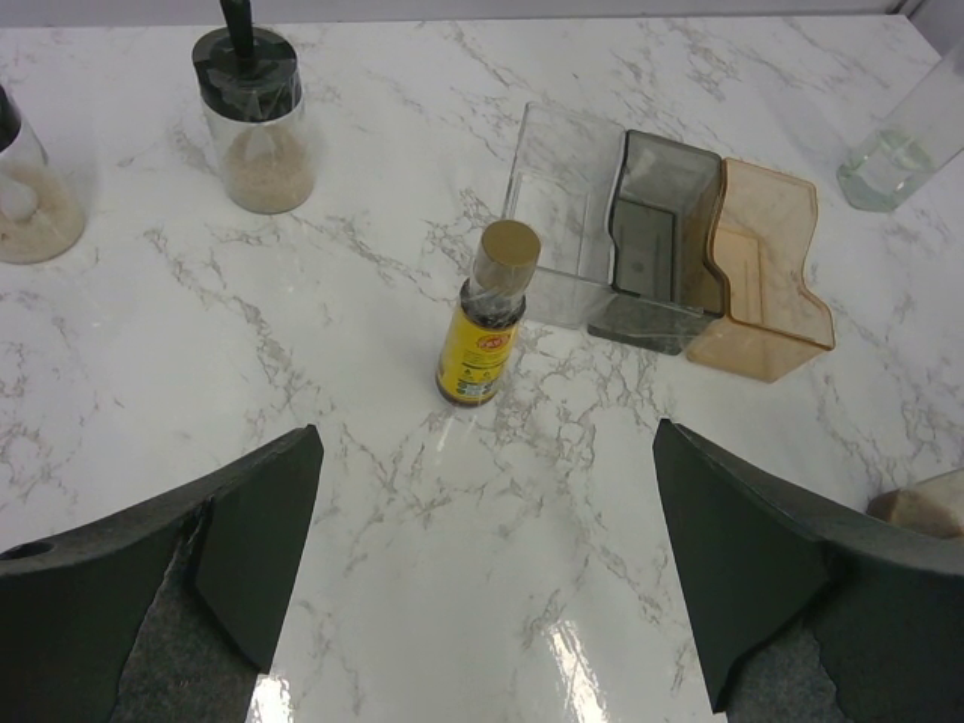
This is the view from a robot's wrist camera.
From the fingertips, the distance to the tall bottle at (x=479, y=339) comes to 18 centimetres.
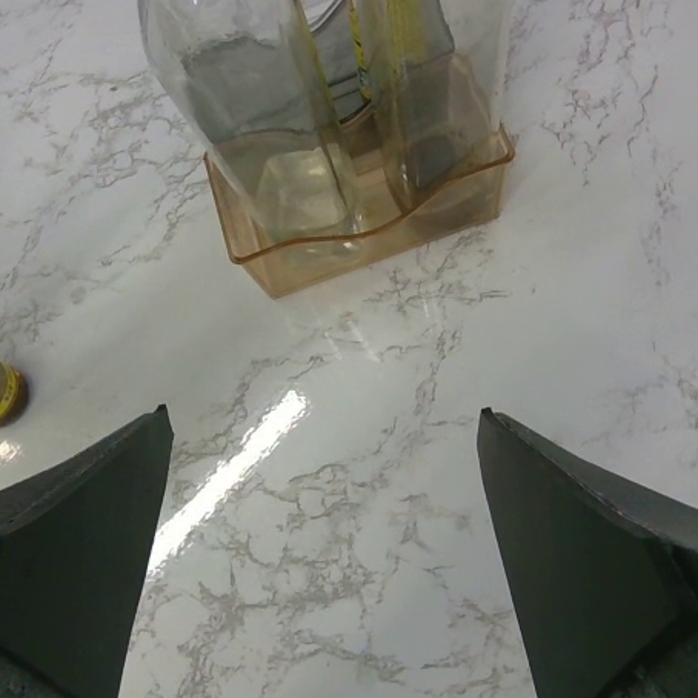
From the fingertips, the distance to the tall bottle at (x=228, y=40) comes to 16 centimetres.
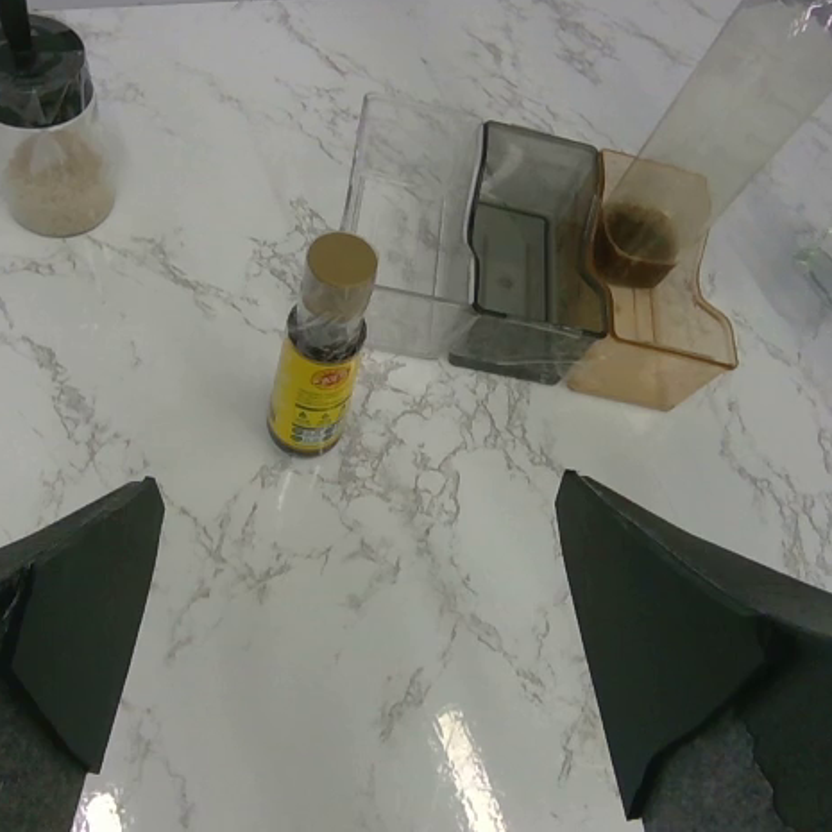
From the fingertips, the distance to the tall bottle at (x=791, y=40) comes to 35 centimetres.
